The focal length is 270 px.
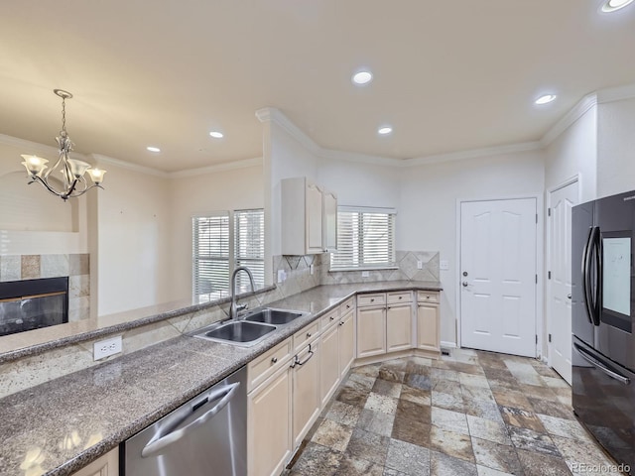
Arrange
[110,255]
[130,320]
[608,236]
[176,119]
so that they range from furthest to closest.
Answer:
[110,255] → [176,119] → [608,236] → [130,320]

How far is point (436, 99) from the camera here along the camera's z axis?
8.27 ft

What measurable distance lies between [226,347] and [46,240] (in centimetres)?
399

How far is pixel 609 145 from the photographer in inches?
91.2

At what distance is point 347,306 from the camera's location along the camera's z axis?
306 cm

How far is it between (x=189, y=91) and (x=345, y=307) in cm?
257

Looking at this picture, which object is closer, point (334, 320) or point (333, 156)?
point (334, 320)

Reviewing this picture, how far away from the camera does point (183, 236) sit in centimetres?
507

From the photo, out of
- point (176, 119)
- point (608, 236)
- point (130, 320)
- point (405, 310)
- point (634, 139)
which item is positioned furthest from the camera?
point (405, 310)

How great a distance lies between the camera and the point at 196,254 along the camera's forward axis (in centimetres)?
490

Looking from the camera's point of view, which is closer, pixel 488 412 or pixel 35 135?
pixel 488 412

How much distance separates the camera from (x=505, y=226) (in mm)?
3639

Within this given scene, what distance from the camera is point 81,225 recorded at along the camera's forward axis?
420 centimetres

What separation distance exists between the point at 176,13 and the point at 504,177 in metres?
3.93

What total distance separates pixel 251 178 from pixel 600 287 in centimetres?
421

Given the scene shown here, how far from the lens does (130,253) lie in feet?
15.1

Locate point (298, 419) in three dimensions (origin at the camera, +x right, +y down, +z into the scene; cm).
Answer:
(-14, 129, 194)

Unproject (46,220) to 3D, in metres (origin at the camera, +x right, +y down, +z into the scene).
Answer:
(-3.95, -0.25, 4.00)

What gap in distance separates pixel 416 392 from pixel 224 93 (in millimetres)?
3382

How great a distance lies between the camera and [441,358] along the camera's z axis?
354 centimetres

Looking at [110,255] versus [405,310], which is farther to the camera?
[110,255]

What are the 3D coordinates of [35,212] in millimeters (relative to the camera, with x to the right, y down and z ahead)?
(-3989, -358, 3885)

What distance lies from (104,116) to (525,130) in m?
4.64
